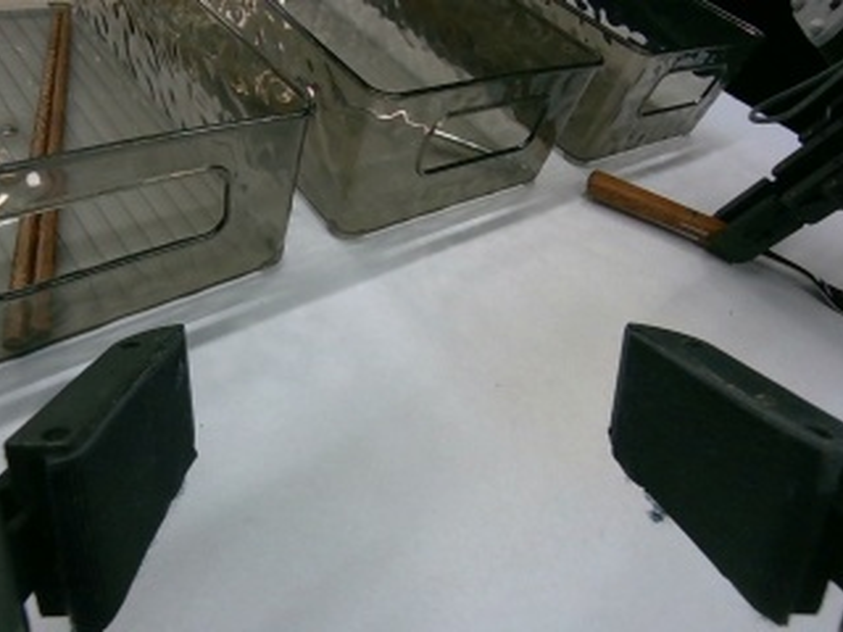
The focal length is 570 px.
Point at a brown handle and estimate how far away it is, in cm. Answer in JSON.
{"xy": [612, 190], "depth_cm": 34.2}
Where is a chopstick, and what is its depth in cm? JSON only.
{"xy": [35, 248], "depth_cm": 22.4}
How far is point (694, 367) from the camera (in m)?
0.081
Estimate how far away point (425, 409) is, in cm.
22.1
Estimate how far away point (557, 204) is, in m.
0.339
